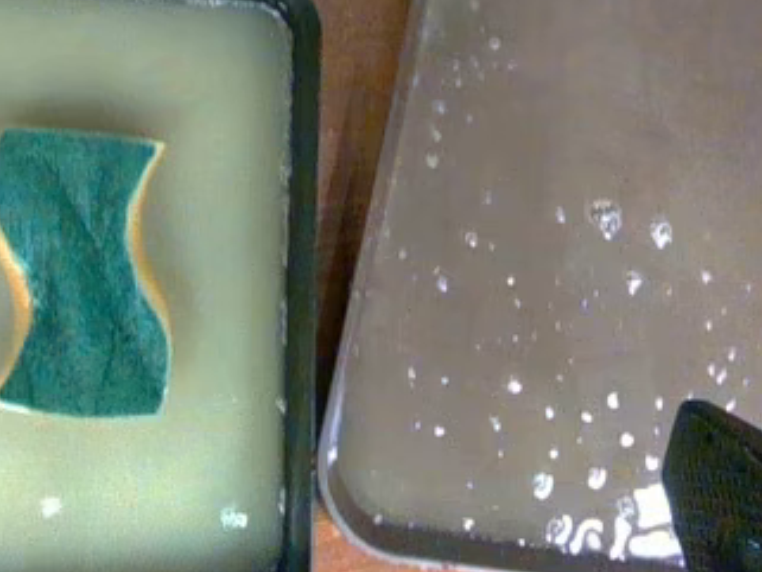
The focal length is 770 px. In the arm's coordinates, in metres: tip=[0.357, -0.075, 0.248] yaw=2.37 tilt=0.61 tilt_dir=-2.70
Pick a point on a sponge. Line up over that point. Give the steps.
Sponge: at (65, 176)
Going straight down, the gripper lands at: (157, 315)
Error right in the image ~ -0.039 m
Error up in the image ~ 0.056 m
Image right, in the arm's axes = (cos(yaw), sin(yaw)) = (cos(2.37), sin(2.37)) = (-0.717, 0.697)
Image up, in the arm's axes = (-sin(yaw), cos(yaw)) = (-0.697, -0.717)
Move = error right * image right + error up * image up = -0.039 * (-0.717, 0.697) + 0.056 * (-0.697, -0.717) = (-0.011, -0.067) m
New position = tip + move = (0.357, -0.075) + (-0.011, -0.067) = (0.346, -0.142) m
Length of the move = sqrt((-0.011)**2 + (-0.067)**2) = 0.068 m
Already lined up (within 0.02 m)? 0.068 >= 0.02, so no
